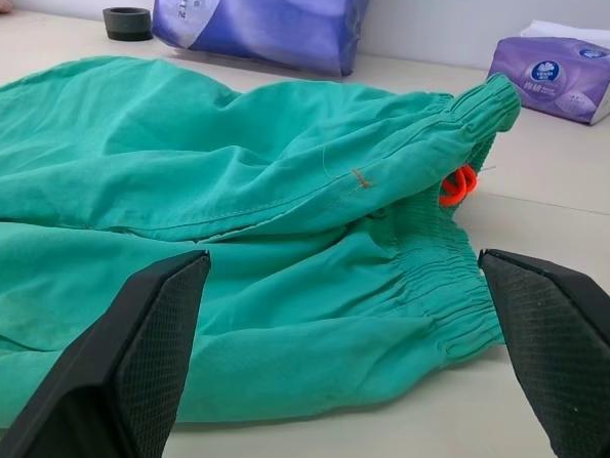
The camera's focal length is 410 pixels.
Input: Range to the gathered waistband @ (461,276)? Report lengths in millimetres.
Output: 188 millimetres from the camera.
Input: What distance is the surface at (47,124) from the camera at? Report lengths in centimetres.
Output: Close to 28.0 centimetres.
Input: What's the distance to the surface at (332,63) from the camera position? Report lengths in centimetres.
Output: The camera is 45.4 centimetres from the surface at (332,63).
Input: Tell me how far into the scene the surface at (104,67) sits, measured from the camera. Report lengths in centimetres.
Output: The depth is 29.4 centimetres.
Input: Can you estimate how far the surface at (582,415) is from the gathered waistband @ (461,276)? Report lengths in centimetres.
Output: Approximately 12.5 centimetres.
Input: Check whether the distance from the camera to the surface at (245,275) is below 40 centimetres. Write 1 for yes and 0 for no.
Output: 1
